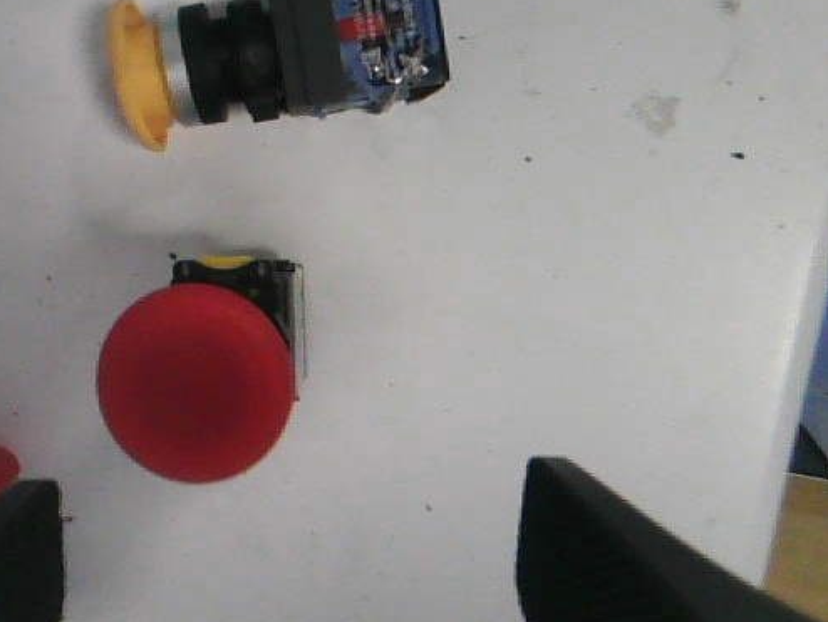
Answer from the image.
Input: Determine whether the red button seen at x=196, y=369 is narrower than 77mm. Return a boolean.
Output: True
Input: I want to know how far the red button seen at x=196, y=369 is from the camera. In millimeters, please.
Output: 154mm
